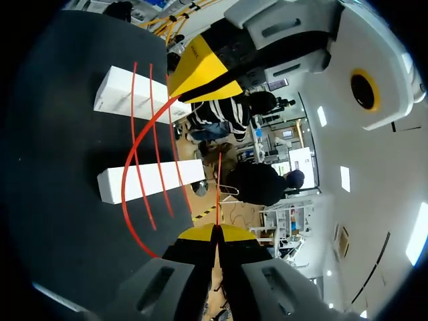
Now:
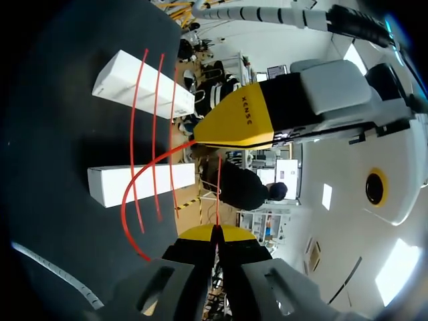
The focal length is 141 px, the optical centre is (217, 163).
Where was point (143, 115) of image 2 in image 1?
[144, 123]
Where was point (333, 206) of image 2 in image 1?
[353, 187]
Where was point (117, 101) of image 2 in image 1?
[117, 113]
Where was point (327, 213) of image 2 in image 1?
[348, 196]
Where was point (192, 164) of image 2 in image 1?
[199, 160]
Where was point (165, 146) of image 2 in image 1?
[170, 150]
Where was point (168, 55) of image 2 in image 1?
[156, 65]
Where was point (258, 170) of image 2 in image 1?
[272, 165]
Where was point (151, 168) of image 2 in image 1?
[156, 165]
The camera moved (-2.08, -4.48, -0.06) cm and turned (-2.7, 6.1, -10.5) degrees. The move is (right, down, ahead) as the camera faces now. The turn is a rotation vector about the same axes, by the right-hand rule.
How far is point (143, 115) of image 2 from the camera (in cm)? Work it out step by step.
Match in image 1: (144, 123)
Lens distortion: too large to triangulate
Depth by eye ≈ 35.1 cm
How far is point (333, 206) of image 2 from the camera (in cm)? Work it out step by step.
Match in image 1: (353, 187)
Lens distortion: too large to triangulate
Depth by eye ≈ 228.5 cm
